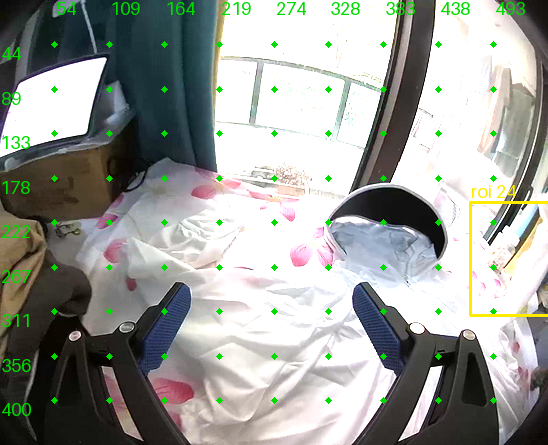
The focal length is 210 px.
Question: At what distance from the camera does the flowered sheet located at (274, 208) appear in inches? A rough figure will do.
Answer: 14

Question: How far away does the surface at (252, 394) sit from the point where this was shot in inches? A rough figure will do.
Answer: 5

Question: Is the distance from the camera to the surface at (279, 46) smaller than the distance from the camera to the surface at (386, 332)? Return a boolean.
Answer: false

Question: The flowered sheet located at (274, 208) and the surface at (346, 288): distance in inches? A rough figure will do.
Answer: 7

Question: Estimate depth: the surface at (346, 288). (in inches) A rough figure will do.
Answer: 10

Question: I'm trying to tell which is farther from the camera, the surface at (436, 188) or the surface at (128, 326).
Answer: surface at (436, 188)

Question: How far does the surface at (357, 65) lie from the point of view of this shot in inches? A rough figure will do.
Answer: 53

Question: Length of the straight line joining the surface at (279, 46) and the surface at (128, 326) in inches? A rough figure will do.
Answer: 79

